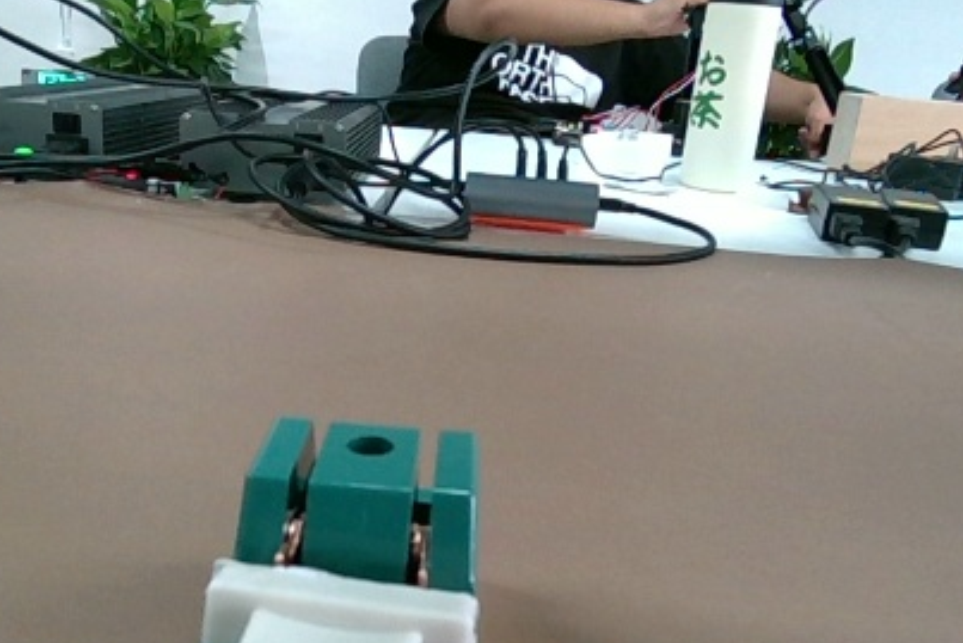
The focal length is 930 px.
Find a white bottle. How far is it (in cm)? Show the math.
Location: (744, 13)
Edges: (697, 67), (768, 80)
Size in pixels = sqrt((768 - 697)**2 + (80 - 67)**2) = 72 px
Physical size ~ 6.9 cm
Distance from the camera = focal length * physical size / size in pixels = 930 * 6.9 / 72 = 89.1 cm
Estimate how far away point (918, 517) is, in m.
0.273
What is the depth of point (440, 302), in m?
0.448
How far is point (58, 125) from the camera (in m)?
0.681
